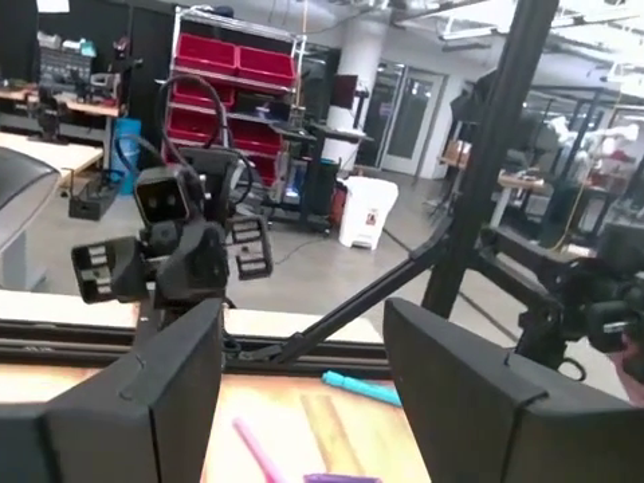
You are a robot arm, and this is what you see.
- the pink marker seen at 262,462 vert. offset from the tool axis, wrist cam (m): 0.33 down
- the pink marker seen at 262,462 horizontal offset from tool tip (m): 0.02 left
- the pink marker seen at 262,462 depth (from camera) (m): 0.47
